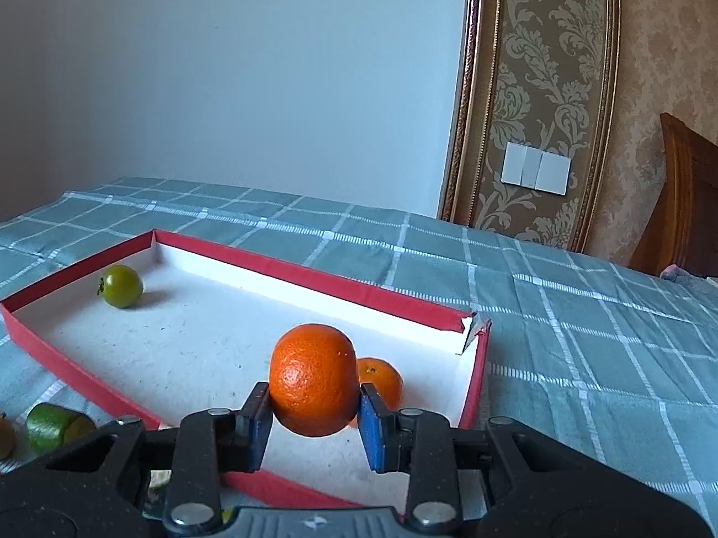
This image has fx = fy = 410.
Edge to edge, the orange @ 313,378 spans 29 millimetres.
Between the green tomato @ 120,288 and the orange @ 313,378, the nearer to the camera turns out to be the orange.
